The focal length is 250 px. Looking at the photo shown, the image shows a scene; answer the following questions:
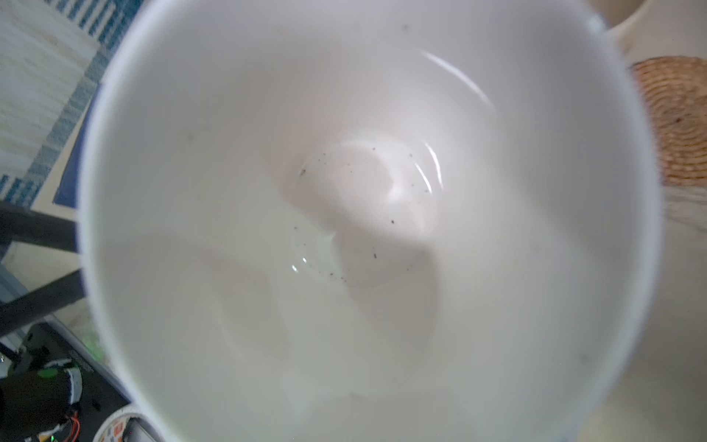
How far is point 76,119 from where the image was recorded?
0.45m

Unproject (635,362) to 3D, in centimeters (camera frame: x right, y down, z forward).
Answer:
(21.0, 10.0, 18.3)

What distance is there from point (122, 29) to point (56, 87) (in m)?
0.15

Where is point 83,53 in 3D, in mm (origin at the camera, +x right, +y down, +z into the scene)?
(-463, -267, 432)

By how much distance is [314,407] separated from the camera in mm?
85

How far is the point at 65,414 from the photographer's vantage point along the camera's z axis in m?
0.27

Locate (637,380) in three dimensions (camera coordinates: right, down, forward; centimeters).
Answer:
(20.9, 11.1, 18.0)

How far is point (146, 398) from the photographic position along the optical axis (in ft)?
0.22

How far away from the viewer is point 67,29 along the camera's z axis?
40.7cm

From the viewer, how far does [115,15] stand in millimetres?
450

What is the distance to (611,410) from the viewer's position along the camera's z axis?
0.592ft

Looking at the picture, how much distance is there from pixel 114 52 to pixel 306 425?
0.67m

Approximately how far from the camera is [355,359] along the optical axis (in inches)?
3.22

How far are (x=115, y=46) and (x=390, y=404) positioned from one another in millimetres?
688

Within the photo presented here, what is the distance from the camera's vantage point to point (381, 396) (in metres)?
0.09
